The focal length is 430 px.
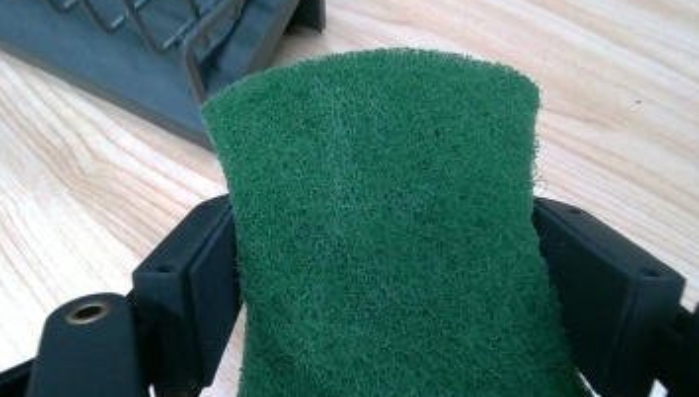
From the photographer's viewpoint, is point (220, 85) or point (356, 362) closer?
point (356, 362)

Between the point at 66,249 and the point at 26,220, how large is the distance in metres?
0.026

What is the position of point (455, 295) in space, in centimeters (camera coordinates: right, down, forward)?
(1.9, 1.7, 7.6)

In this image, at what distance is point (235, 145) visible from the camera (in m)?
0.087

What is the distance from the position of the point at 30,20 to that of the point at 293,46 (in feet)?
0.425

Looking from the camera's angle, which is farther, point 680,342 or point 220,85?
point 220,85

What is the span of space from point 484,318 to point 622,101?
182 mm

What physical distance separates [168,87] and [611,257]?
183 mm

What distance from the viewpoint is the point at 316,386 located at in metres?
0.072

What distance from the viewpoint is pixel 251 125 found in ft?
0.285

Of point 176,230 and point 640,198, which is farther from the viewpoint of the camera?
point 640,198

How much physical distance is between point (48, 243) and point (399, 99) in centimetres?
16.8

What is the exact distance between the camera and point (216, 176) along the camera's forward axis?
0.190 meters

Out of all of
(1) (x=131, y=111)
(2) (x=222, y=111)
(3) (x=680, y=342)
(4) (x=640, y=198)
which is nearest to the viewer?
(3) (x=680, y=342)

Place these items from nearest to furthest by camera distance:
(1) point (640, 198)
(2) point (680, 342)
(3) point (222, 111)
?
(2) point (680, 342), (3) point (222, 111), (1) point (640, 198)

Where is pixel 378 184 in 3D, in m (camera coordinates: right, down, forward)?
(0.005, -0.003, 0.081)

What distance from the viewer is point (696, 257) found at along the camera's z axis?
0.552 ft

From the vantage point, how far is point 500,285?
0.078 meters

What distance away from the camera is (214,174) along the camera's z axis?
0.191 m

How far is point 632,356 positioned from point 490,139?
45mm

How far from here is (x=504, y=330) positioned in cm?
7.5

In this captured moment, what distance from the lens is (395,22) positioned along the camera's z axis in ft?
0.775

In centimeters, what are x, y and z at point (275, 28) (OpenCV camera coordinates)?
(-3.3, -7.6, 19.3)
